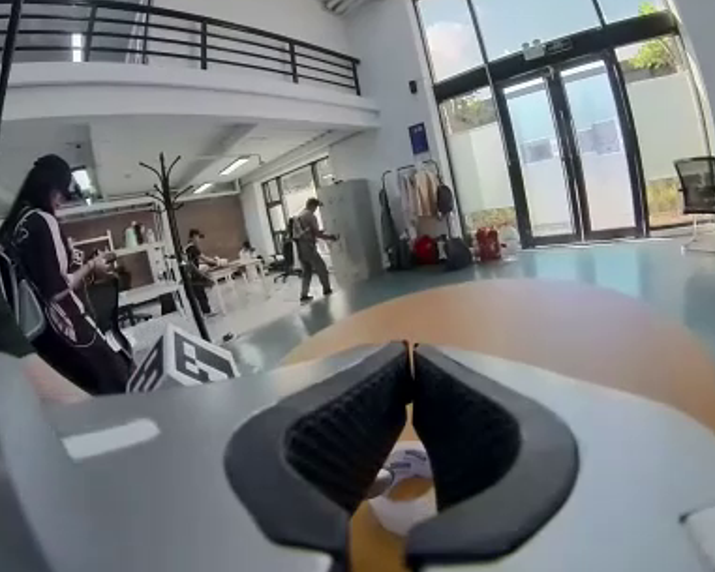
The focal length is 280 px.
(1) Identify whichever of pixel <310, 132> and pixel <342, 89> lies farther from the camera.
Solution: pixel <310, 132>
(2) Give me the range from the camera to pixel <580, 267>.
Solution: 7.6 ft
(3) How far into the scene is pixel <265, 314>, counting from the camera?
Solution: 13.4 ft
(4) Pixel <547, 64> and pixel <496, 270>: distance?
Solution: 8.8 ft
